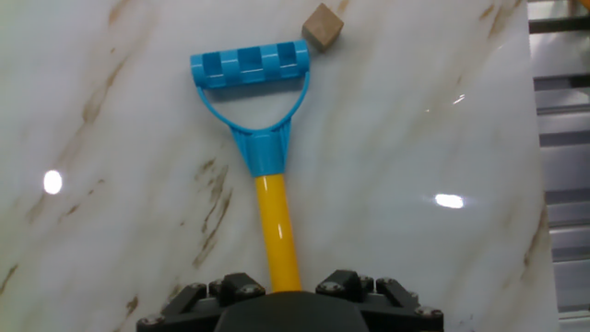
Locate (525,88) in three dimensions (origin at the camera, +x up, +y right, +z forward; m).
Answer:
(0.051, 0.155, 0.286)

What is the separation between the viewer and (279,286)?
261mm

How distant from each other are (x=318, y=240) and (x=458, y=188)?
0.333ft

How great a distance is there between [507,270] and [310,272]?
134 mm

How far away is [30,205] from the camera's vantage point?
280 millimetres

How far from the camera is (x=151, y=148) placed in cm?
28.2

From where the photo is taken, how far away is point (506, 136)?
28.5 centimetres

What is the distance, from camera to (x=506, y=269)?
28.4 centimetres

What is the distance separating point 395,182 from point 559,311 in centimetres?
14.3

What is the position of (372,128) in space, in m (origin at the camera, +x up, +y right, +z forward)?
(0.023, 0.051, 0.284)

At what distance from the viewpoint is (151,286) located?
280 millimetres

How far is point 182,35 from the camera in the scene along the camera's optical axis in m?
0.28

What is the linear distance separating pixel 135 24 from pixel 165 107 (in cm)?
5.9

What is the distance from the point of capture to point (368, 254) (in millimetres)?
283

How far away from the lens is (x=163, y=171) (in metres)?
0.28

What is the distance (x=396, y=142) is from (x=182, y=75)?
0.500 feet

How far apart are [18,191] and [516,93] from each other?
343 millimetres

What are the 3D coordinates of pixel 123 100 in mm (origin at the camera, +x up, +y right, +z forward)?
(41, -118, 282)
